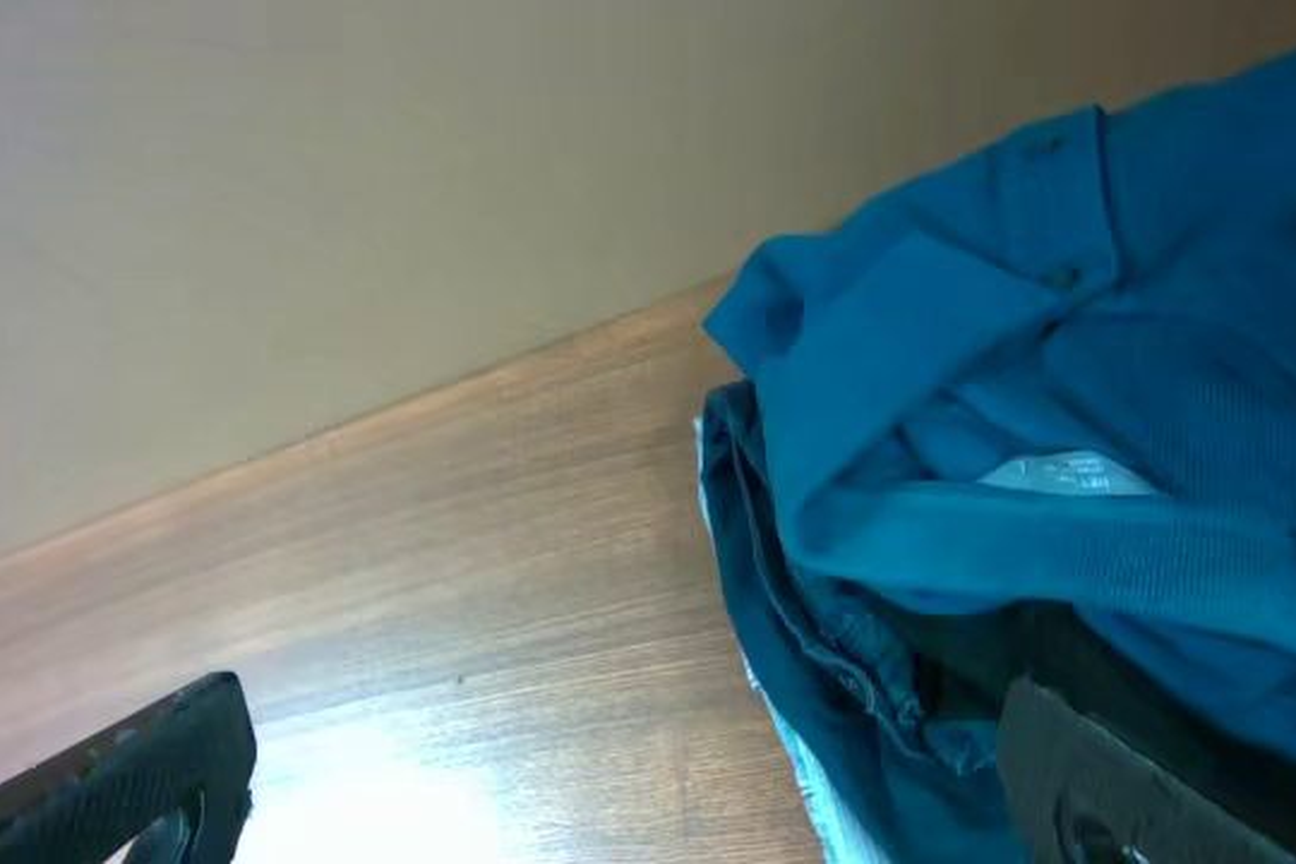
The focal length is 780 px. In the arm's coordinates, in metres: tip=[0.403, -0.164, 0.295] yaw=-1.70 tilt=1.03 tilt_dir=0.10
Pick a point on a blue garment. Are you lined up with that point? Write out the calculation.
Blue garment: pixel (1131, 409)
Spot straight below the gripper: (894, 858)
Offset right in the picture ≈ 0.100 m
Offset up in the picture ≈ 0.107 m
Picture right, in the arm's axes = (cos(yaw), sin(yaw)) = (cos(-1.70), sin(-1.70)) = (-0.129, -0.992)
Picture up, in the arm's axes = (-sin(yaw), cos(yaw)) = (0.992, -0.129)
Move = offset right × picture right + offset up × picture up = 0.100 × (-0.129, -0.992) + 0.107 × (0.992, -0.129) = (0.093, -0.113) m
Goal = tip + move = (0.403, -0.164) + (0.093, -0.113) = (0.496, -0.277) m
Length of the move = √(0.093² + (-0.113)²) = 0.146 m
Lined up (within 0.02 m)? 0.146 ≥ 0.02, so no
